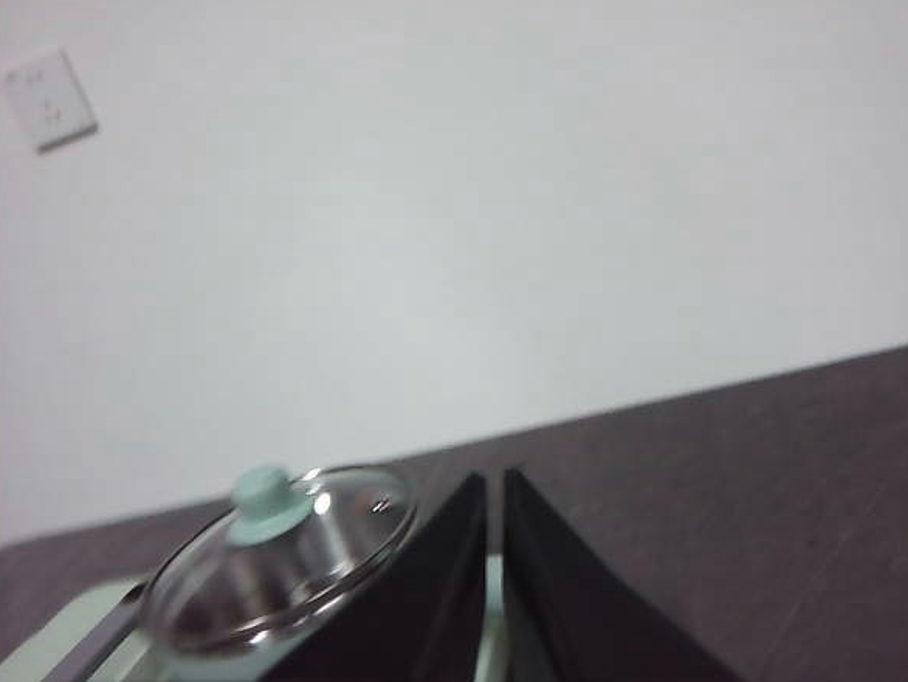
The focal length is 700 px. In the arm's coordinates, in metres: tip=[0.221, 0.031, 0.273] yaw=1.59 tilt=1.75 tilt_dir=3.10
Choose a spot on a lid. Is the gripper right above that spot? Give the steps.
Lid: pixel (279, 557)
Spot straight below the gripper: below the image
Error right in the image ≈ -0.144 m
Error up in the image ≈ 0.214 m
Image right, in the arm's axes = (cos(yaw), sin(yaw)) = (cos(1.59), sin(1.59)) = (-0.019, 1.000)
Image up, in the arm's axes = (-sin(yaw), cos(yaw)) = (-1.000, -0.019)
Move = error right × image right + error up × image up = -0.144 × (-0.019, 1.000) + 0.214 × (-1.000, -0.019) = (-0.211, -0.148) m
New position = tip + move = (0.221, 0.031) + (-0.211, -0.148) = (0.010, -0.117) m
Length of the move = √((-0.211)² + (-0.148)²) = 0.258 m
Lined up (within 0.02 m)? 0.258 ≥ 0.02, so no
